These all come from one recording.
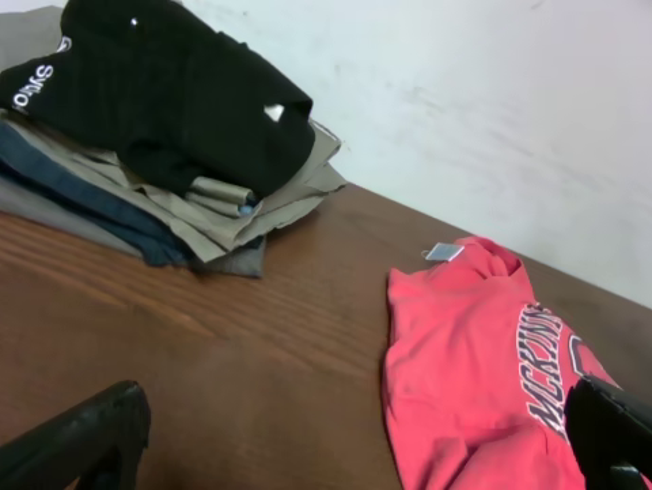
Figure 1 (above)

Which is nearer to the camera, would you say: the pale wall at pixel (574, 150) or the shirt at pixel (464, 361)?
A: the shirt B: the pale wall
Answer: A
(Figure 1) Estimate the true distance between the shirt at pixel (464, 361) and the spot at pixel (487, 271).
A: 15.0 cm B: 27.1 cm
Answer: A
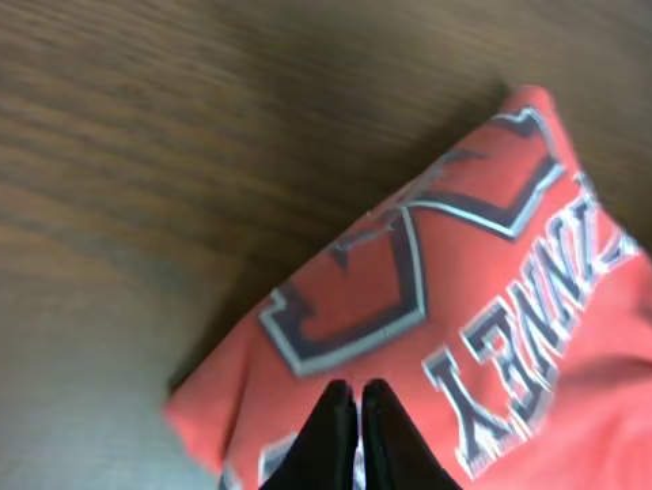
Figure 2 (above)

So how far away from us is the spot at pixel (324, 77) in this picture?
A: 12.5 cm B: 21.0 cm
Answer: B
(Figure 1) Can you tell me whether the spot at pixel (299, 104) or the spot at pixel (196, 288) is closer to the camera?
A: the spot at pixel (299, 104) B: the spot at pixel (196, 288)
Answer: B
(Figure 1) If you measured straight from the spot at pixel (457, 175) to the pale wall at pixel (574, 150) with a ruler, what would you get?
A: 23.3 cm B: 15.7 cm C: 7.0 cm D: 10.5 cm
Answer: B
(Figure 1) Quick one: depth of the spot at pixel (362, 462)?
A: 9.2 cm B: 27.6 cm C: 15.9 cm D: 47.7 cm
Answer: B
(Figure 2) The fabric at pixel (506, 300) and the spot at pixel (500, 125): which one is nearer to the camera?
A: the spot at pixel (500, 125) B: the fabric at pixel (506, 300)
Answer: B
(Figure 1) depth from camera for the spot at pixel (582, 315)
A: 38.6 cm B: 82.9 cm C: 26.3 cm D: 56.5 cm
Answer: D
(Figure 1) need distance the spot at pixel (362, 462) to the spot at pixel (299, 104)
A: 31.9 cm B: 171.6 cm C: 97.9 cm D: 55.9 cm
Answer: A
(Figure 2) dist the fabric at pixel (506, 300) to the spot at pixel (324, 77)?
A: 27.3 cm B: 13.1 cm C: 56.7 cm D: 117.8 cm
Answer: B
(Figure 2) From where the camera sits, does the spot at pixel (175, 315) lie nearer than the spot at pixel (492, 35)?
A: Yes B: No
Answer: A
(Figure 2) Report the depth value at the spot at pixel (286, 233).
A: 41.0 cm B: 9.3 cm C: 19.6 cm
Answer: C
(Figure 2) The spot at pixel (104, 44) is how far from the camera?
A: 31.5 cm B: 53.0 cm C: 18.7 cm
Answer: C
